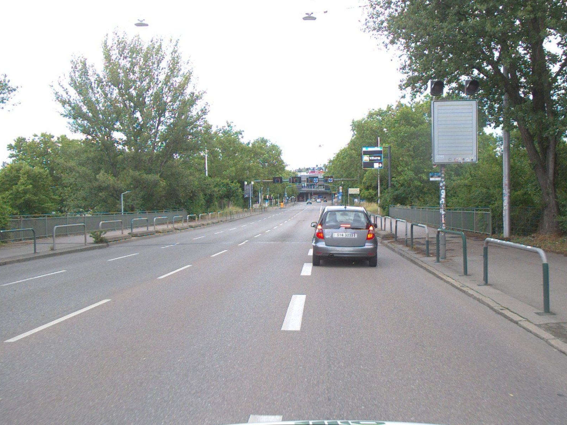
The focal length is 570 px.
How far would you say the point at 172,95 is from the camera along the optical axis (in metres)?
55.2

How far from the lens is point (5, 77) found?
27.0 m

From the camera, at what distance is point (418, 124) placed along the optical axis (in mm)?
59622

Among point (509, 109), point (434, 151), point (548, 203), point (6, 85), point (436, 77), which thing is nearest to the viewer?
point (434, 151)

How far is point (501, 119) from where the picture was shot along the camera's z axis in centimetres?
1852

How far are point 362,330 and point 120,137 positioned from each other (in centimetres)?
5920

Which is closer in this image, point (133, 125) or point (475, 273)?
point (475, 273)

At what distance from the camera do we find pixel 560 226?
2042 centimetres

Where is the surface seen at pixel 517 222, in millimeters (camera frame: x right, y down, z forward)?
(9902, 408, 23744)

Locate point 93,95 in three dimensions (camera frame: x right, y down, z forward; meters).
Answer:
(-17.78, -10.49, 54.48)

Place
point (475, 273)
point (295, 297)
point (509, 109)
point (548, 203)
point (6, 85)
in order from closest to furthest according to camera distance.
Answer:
point (295, 297) < point (475, 273) < point (509, 109) < point (548, 203) < point (6, 85)

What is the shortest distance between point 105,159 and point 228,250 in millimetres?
39112

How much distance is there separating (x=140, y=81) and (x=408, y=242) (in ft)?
136

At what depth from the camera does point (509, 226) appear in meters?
23.9

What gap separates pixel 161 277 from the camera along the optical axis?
1278 cm

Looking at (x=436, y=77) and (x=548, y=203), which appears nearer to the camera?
(x=548, y=203)

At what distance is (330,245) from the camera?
47.2 feet

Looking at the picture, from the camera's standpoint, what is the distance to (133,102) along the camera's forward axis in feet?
191

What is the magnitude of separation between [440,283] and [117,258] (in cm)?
1135

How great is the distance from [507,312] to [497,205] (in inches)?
667

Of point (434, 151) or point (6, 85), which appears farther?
point (6, 85)

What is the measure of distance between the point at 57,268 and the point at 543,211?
16.5m

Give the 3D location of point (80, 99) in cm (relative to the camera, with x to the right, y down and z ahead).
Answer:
(-2136, -1131, 6119)
